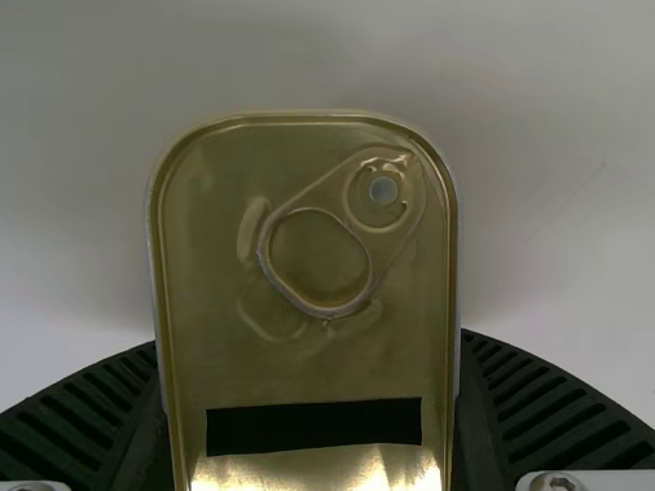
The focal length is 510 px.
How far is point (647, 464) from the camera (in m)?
0.073
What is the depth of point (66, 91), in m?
0.134
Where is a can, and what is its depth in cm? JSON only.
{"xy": [303, 227], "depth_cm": 9.1}
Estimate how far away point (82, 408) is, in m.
0.087
